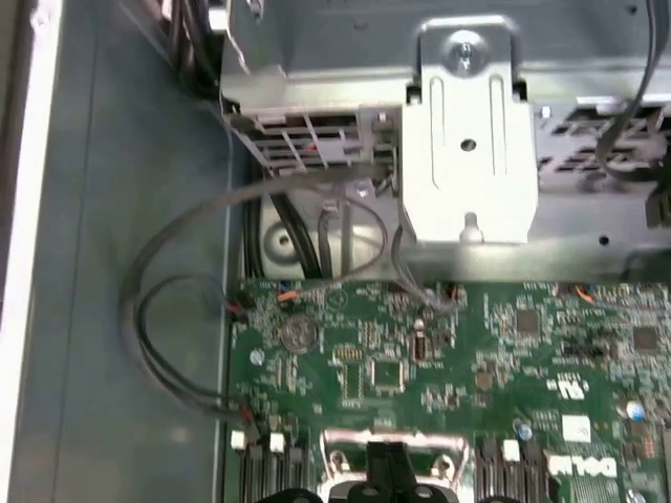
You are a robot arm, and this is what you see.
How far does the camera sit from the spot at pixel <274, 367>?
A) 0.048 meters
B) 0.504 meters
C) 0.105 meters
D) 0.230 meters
D
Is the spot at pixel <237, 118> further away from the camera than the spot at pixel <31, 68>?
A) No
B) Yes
B
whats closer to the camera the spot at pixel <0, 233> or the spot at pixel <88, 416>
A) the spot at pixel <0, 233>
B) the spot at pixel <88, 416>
A
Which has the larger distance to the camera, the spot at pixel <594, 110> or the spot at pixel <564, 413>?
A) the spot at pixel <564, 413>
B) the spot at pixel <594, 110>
A
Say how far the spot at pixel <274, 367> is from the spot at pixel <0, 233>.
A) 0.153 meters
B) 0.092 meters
A
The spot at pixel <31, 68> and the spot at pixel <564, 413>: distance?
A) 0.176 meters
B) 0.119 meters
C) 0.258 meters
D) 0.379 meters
C
